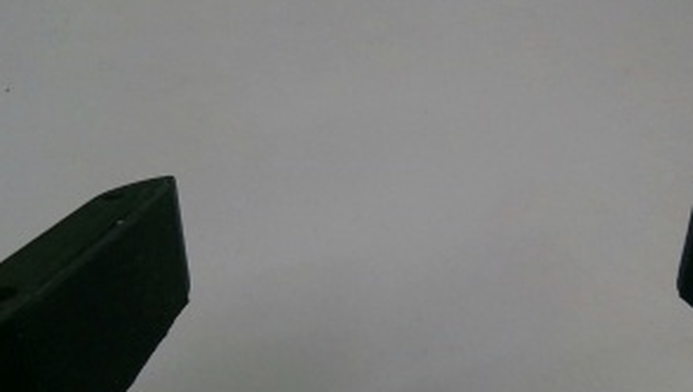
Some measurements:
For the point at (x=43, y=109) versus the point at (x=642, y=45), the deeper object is the point at (x=642, y=45).
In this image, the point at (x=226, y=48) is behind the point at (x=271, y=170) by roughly 0.056 meters.
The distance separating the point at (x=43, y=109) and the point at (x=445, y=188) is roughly 0.202 meters.
